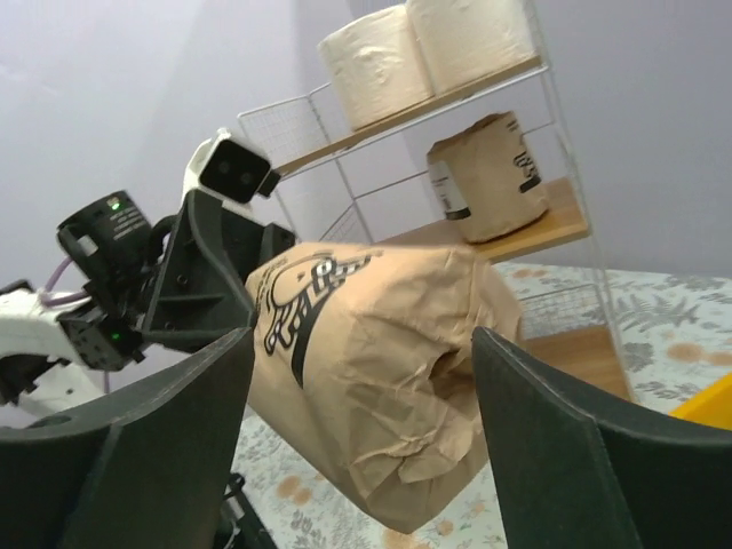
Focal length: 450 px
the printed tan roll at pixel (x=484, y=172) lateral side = right
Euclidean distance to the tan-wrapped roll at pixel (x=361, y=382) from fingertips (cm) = 1.6
